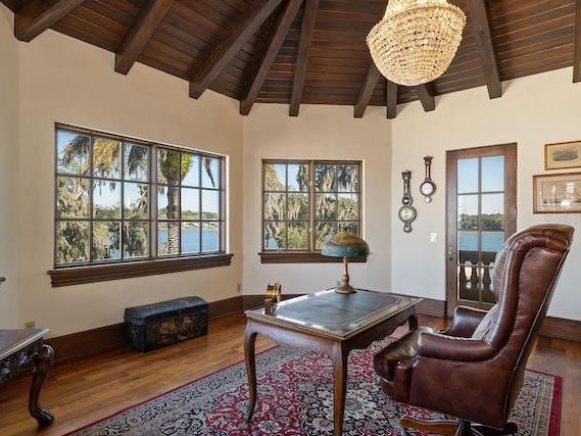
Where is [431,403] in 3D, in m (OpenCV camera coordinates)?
(0.75, 0.99, 1.89)

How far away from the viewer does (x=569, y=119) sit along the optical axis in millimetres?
4069

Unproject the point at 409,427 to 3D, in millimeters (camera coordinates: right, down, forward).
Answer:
(718, 1261, 2137)

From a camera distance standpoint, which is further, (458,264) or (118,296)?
(458,264)

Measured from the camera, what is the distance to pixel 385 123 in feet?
17.4

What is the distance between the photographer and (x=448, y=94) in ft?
15.9

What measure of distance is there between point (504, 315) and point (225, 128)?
4003 mm

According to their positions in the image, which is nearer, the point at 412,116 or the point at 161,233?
the point at 161,233

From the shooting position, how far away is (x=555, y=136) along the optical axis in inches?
163

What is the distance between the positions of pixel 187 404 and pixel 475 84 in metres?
4.86

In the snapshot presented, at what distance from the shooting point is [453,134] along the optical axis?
4813 millimetres

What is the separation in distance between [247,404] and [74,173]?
2.68 meters

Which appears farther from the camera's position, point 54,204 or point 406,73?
point 54,204

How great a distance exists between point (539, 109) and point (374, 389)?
149 inches

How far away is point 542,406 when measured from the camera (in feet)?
8.38

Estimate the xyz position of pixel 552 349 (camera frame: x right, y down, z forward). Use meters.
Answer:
(2.70, 1.36, 3.70)

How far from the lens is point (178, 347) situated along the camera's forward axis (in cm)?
358

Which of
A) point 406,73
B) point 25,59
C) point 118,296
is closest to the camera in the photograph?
point 406,73

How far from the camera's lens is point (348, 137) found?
205 inches

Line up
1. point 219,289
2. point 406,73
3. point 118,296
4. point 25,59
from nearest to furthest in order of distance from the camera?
point 406,73, point 25,59, point 118,296, point 219,289

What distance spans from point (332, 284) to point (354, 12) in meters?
3.47

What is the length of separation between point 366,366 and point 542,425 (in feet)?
4.26

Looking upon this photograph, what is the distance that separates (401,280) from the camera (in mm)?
5231
